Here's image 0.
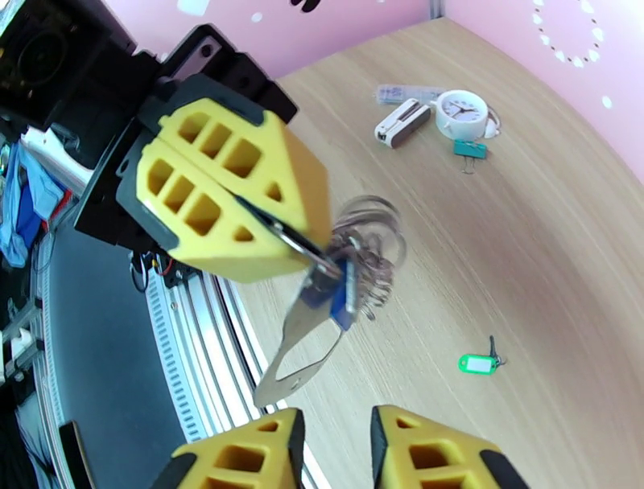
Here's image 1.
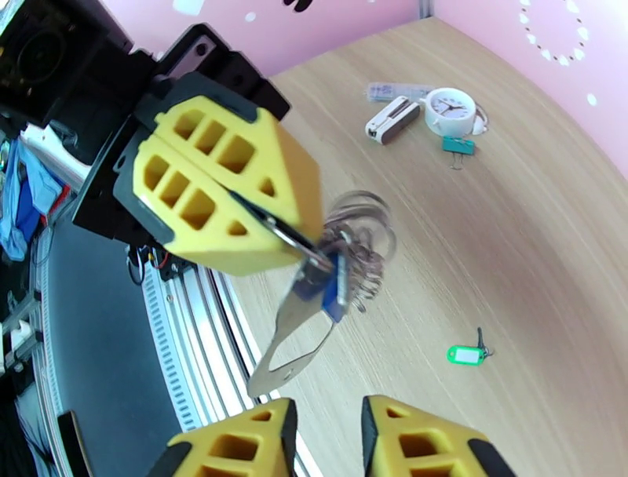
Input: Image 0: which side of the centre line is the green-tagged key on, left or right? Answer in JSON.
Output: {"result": "right"}
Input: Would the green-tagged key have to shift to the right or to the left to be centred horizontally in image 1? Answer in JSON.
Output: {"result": "left"}
